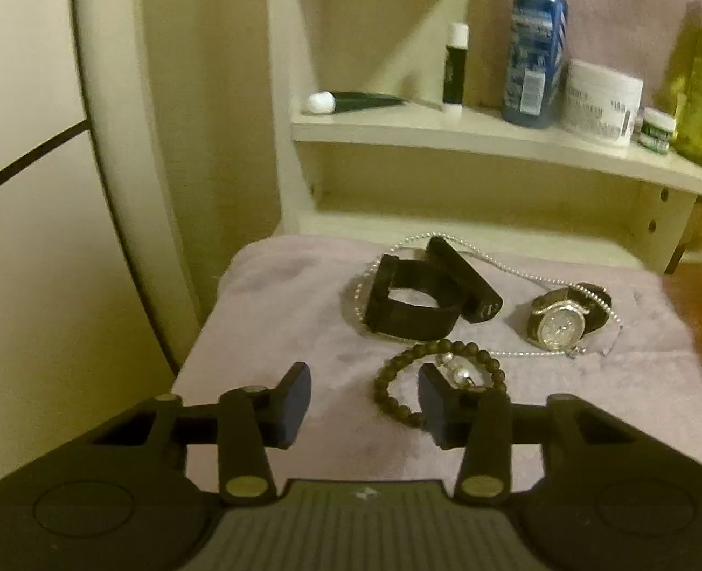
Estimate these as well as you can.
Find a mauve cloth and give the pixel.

column 279, row 321

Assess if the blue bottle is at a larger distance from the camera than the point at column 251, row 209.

no

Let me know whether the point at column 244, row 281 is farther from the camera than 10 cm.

yes

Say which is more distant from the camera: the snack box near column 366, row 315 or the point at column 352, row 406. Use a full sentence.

I can't spot any snack box.

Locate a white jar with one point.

column 599, row 100

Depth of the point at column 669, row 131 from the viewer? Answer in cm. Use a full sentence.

The depth of the point at column 669, row 131 is 22.9 cm.

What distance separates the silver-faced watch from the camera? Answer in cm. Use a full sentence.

The camera is separated from the silver-faced watch by 20.5 cm.

